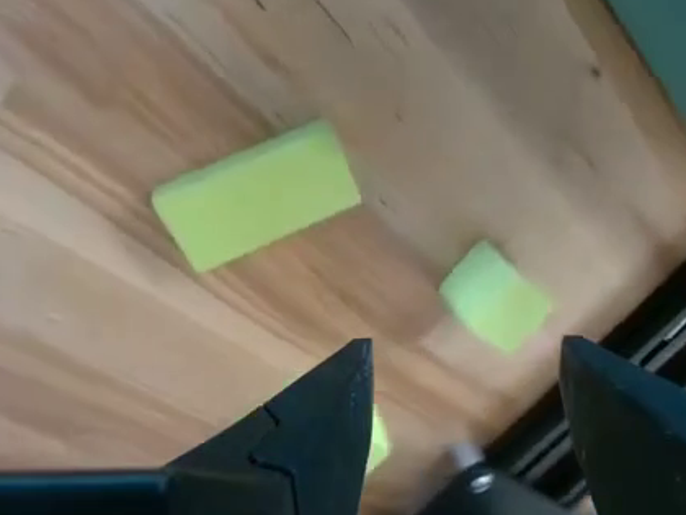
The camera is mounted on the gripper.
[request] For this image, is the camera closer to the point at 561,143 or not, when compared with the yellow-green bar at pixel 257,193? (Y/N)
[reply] N
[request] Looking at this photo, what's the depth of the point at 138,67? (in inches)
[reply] The depth is 6.7 inches.
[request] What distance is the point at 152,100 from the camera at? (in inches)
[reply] 6.9 inches.
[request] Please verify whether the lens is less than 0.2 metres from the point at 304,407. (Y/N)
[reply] Y
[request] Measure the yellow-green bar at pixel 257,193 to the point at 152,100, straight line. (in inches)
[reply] Around 1.7 inches, point to point.
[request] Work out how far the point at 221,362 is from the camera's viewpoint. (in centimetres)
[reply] Depth: 22.9 centimetres.
